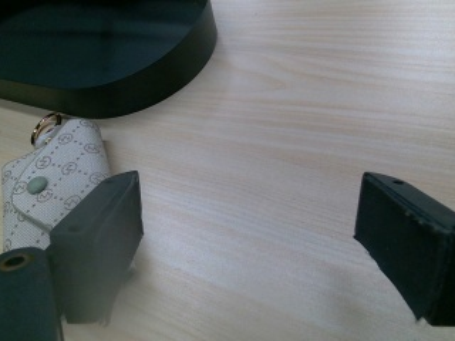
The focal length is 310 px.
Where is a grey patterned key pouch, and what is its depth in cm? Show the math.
Position in the image: (51, 185)
Edges: (3, 232), (96, 126)
Size in pixels = sqrt((96 - 3)**2 + (232 - 126)**2) = 141 px
Actual size ~ 7.6 cm
Depth = focal length * actual size / size in pixels = 310 * 7.6 / 141 = 16.7 cm
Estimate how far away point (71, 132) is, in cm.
18.3
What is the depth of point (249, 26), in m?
0.247
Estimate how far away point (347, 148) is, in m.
0.167
